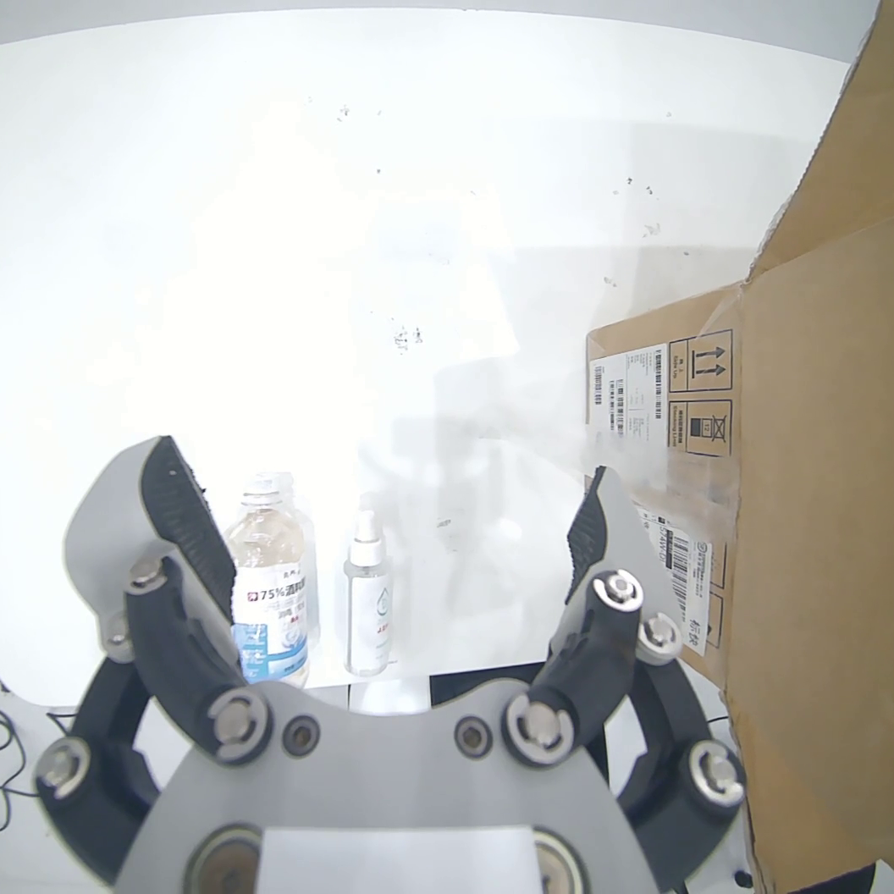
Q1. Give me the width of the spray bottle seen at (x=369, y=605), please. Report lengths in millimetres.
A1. 37 mm.

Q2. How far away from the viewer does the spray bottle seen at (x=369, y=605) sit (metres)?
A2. 0.333 m.

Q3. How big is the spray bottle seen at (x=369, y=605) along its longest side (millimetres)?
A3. 153 mm.

